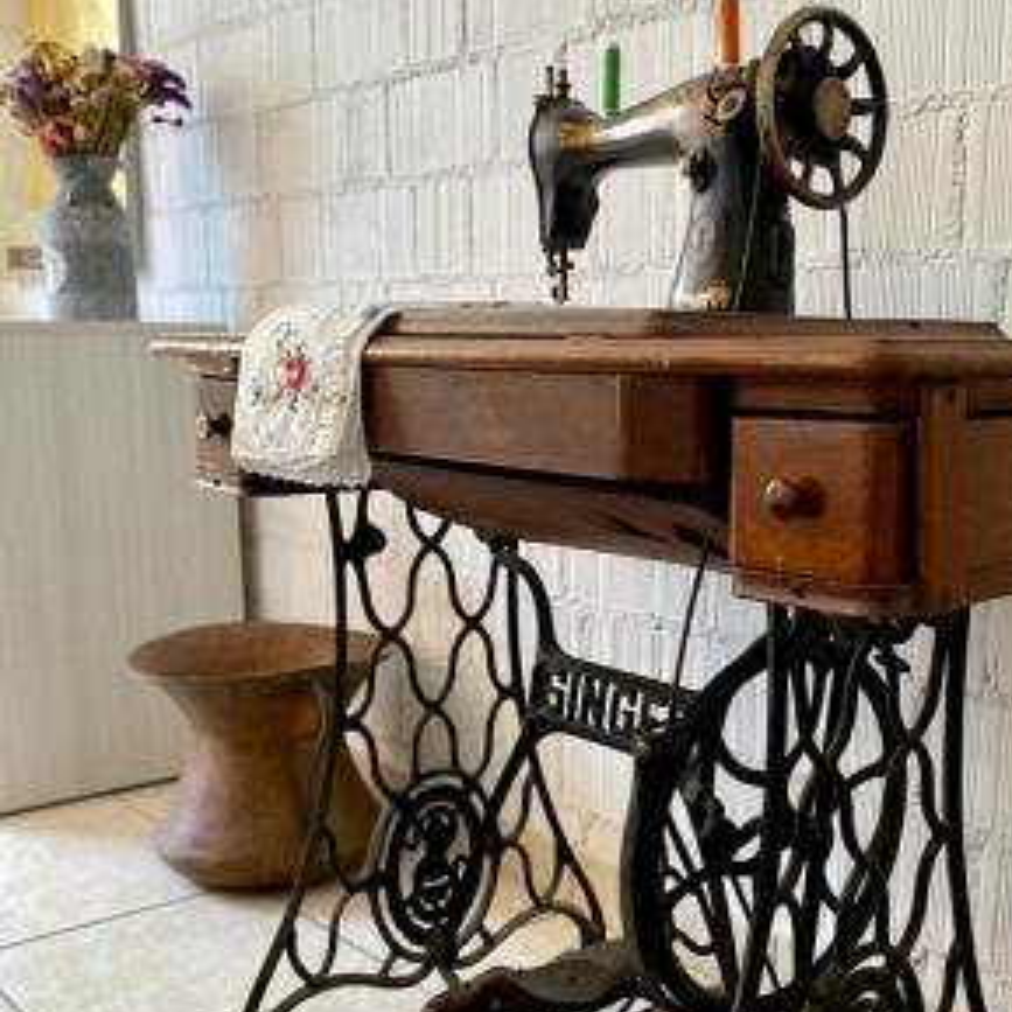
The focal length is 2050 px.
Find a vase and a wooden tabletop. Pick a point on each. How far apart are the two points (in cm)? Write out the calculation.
Vase: pixel (89, 243), depth ≈ 280.7 cm
Wooden tabletop: pixel (733, 348), depth ≈ 131.4 cm
Gap in the image plane ≈ 89.6 cm
Depth gap = 280.7 − 131.4 = 149.3 cm
Total distance = √(gap in the image plane² + depth gap²) = √(89.6² + 149.3²) = 174.1 cm
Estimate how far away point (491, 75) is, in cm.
227.1
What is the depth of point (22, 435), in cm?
260.1
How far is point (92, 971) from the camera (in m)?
2.15
